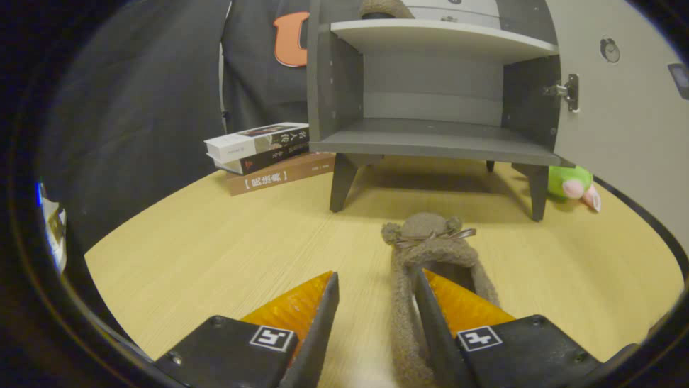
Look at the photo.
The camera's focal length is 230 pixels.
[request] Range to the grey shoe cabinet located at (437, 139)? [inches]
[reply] 11.8 in
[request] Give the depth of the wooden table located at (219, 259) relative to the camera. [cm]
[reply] 26.3 cm
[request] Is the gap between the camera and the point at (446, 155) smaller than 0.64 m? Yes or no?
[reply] Yes
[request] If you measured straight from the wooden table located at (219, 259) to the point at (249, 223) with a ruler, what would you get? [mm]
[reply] 100 mm
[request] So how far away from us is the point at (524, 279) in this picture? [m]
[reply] 0.182 m
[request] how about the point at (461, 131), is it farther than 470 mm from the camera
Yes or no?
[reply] No
